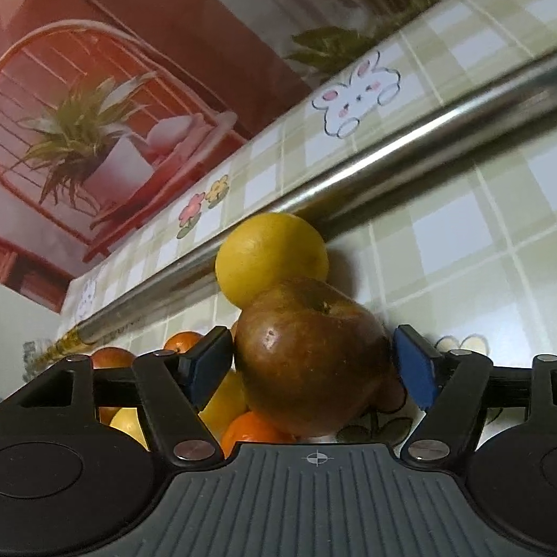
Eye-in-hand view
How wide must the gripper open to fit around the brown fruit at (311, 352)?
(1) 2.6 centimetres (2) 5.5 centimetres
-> 2
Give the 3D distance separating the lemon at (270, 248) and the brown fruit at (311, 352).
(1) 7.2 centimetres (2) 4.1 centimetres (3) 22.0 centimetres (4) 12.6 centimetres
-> 1
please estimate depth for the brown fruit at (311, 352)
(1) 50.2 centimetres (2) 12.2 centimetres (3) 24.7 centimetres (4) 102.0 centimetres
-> 2
